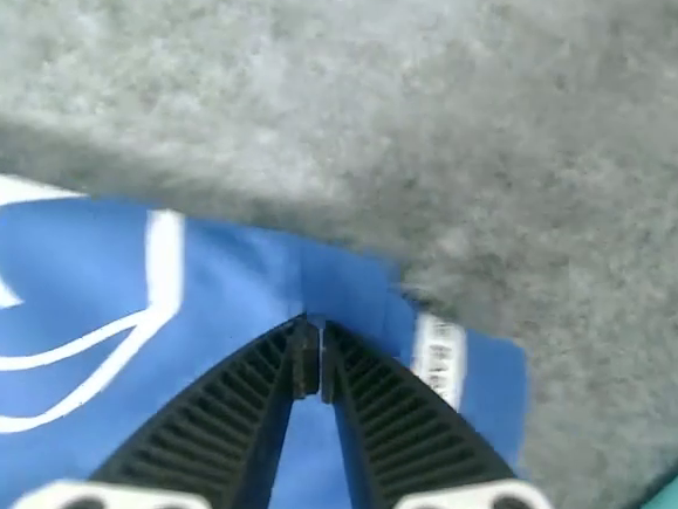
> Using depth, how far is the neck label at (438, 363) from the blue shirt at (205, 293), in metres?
0.057 metres
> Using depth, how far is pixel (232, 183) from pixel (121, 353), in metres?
0.052 metres
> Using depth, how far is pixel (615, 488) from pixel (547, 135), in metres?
0.114 metres
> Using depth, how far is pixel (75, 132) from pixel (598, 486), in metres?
0.177 metres
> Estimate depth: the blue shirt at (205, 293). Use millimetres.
124 millimetres
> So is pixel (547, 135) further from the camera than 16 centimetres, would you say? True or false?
false
